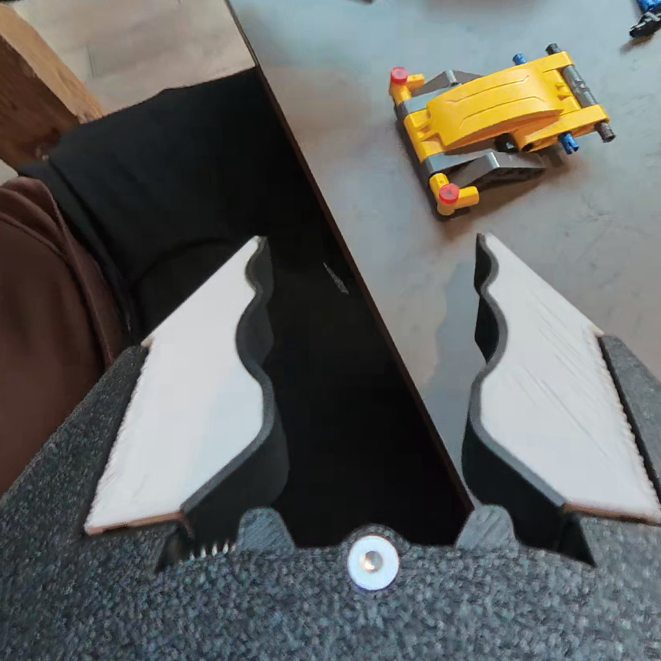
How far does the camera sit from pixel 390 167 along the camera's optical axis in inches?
7.51

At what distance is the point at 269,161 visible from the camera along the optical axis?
1.206 feet

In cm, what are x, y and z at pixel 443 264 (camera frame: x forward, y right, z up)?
(17.2, 4.7, 2.8)

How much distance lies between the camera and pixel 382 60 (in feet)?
0.692

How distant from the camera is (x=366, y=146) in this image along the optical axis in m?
0.197

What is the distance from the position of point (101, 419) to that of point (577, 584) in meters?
0.074

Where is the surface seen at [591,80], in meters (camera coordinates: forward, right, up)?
(0.184, 0.125, 0.120)

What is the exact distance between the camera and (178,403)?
0.082 metres

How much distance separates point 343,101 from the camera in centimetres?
20.7

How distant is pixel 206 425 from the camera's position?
78mm

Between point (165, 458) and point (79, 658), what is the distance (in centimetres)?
2.6

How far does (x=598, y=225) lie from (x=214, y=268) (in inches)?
9.42

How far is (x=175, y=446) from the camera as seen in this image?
75mm

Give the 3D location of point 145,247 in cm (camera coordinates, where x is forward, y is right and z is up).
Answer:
(31.5, -12.6, 6.1)

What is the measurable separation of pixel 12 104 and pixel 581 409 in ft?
3.634

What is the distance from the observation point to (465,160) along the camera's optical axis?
16.6cm
